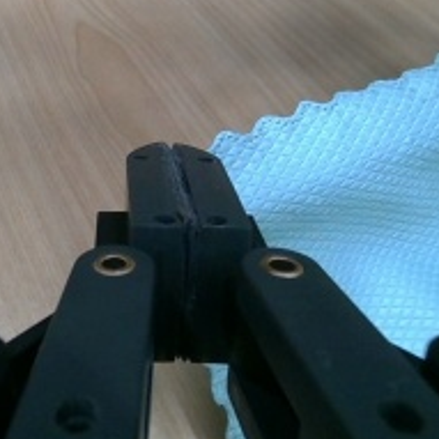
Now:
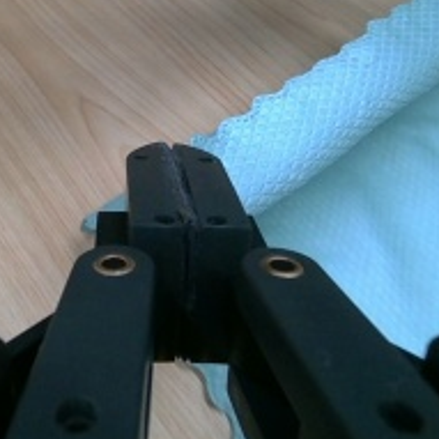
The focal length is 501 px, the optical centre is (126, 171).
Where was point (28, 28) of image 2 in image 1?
[164, 131]
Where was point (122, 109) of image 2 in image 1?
hidden
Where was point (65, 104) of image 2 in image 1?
hidden
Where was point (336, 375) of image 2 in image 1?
on the gripper
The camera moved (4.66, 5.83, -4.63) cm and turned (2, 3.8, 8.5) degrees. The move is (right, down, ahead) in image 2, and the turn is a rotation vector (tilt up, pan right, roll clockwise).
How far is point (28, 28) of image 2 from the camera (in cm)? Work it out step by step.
In image 1: (164, 131)
Lens distortion: small
With the camera's turn undone = (164, 131) rotated by (-2, -3.8, -8.5) degrees = (126, 146)
Shift in y = 146 − 28 = 118 px
Pixels from centre = 146 − 171 = -25 px
Depth = (focal length × move down − pixels from centre × move ahead) / shift = (501 × 5.83 − (-25) × (-4.63)) / 118 = (2920.83 − 115.75) / 118 = 2805.08 / 118 = 23.8 cm
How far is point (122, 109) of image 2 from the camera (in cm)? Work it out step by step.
In image 1: hidden, so can't triangulate
Depth by eye ≈ 20.4 cm
